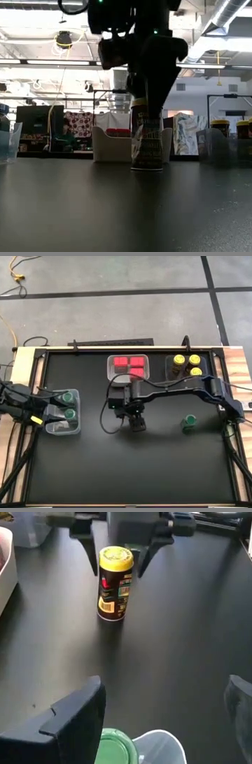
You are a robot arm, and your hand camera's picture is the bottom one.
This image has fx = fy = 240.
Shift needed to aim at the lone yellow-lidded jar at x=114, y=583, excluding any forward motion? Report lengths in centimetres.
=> left 5.1, up 2.5
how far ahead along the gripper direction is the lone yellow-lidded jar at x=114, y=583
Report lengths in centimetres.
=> 25.9
